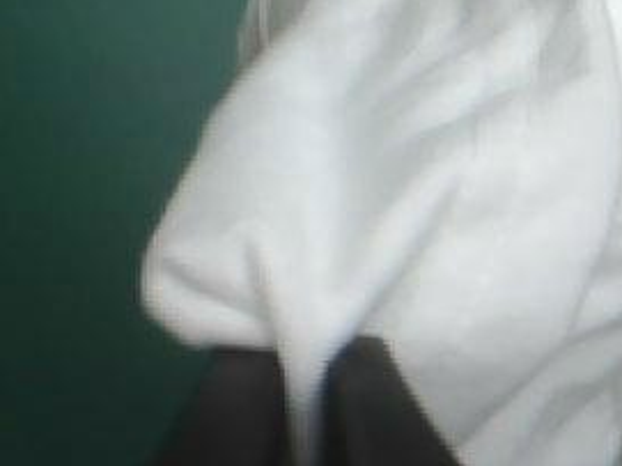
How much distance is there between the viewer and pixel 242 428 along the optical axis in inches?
3.79

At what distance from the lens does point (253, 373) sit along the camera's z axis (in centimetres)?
10.7

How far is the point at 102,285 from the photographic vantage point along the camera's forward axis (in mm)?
395

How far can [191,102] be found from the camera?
1.320 feet

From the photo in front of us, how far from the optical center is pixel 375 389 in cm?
10.3

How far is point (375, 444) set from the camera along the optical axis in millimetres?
94

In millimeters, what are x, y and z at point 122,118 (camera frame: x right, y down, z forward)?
(-67, -41, 401)

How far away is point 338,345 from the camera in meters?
0.113

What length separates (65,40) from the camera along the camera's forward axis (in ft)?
1.325

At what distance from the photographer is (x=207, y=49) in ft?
1.326
